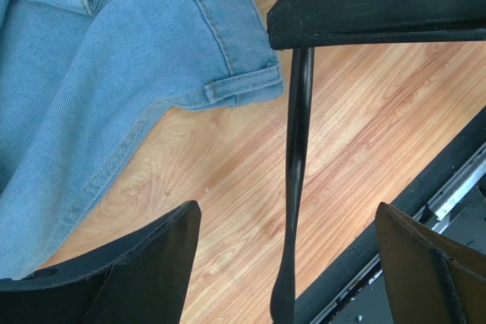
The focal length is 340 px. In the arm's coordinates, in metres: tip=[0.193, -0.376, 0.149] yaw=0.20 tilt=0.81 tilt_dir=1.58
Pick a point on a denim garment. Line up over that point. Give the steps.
Denim garment: at (83, 51)
Going straight down, the gripper lands at: (255, 178)
Error right in the picture ≈ -0.112 m
Error up in the picture ≈ 0.085 m
Picture right, in the arm's axes = (cos(yaw), sin(yaw)) = (cos(0.20), sin(0.20)) = (0.980, 0.199)
Picture up, in the arm's axes = (-sin(yaw), cos(yaw)) = (-0.199, 0.980)
Move = error right × picture right + error up × picture up = -0.112 × (0.980, 0.199) + 0.085 × (-0.199, 0.980) = (-0.127, 0.061) m
New position = tip + move = (0.193, -0.376) + (-0.127, 0.061) = (0.066, -0.315) m
Length of the move = √((-0.127)² + 0.061²) = 0.141 m
Already lined up (within 0.02 m)? 0.141 ≥ 0.02, so no
